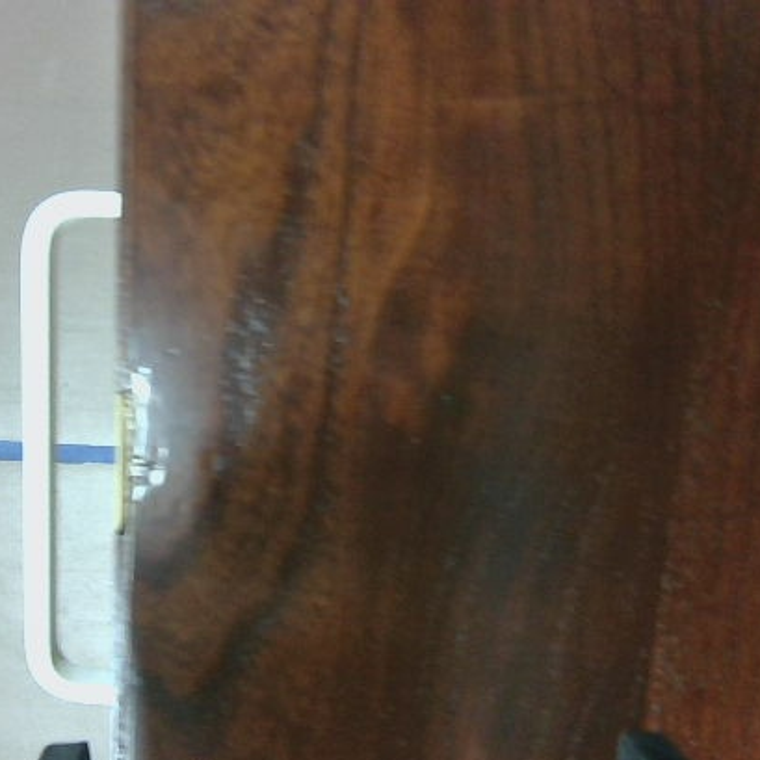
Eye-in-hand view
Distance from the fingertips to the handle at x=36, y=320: 329mm.
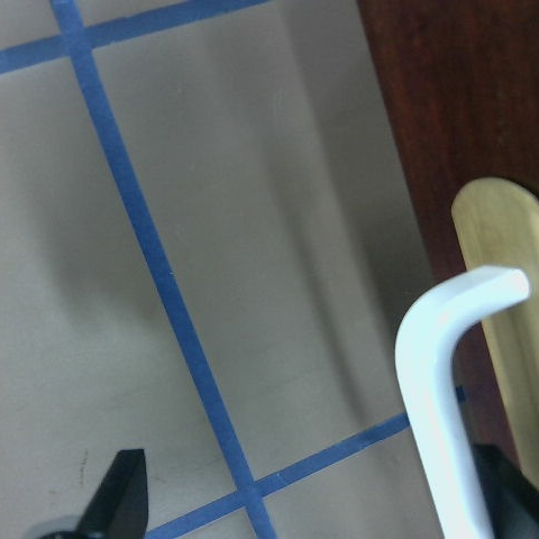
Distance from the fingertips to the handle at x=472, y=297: 71mm.
